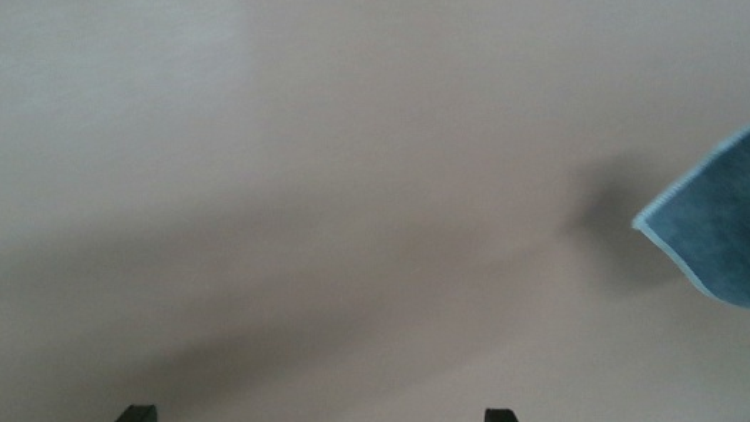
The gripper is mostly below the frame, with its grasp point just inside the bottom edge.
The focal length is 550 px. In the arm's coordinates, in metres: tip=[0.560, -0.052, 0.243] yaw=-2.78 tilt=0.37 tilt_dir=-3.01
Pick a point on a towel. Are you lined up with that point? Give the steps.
Towel: pixel (732, 223)
Where the gripper would land: (221, 246)
Gap right in the picture ≈ 0.371 m
Gap up in the picture ≈ 0.004 m
Picture right, in the arm's axes = (cos(yaw), sin(yaw)) = (cos(-2.78), sin(-2.78)) = (-0.935, -0.354)
Picture up, in the arm's axes = (-sin(yaw), cos(yaw)) = (0.354, -0.935)
Move = gap right × picture right + gap up × picture up = 0.371 × (-0.935, -0.354) + 0.004 × (0.354, -0.935) = (-0.345, -0.135) m
New position = tip + move = (0.560, -0.052) + (-0.345, -0.135) = (0.215, -0.187) m
Length of the move = √((-0.345)² + (-0.135)²) = 0.370 m
Lined up (within 0.02 m)? 0.370 ≥ 0.02, so no
